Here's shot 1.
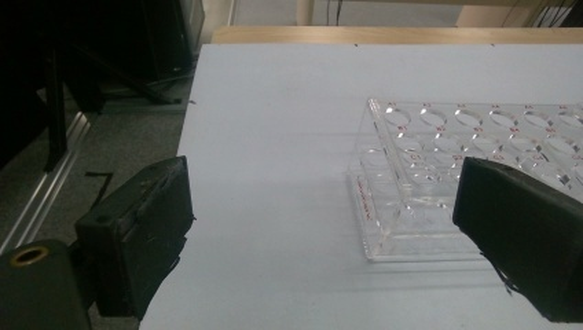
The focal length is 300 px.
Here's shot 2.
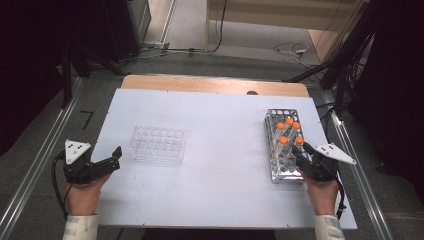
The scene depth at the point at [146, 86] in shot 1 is 131.9 centimetres.
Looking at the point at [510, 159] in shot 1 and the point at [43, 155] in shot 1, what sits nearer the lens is the point at [510, 159] in shot 1.
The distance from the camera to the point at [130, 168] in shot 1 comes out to 111.8 centimetres.
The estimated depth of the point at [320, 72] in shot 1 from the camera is 34.8 centimetres.
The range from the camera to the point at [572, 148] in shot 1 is 17.8 centimetres.
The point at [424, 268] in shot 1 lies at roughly 19.5 centimetres from the camera.
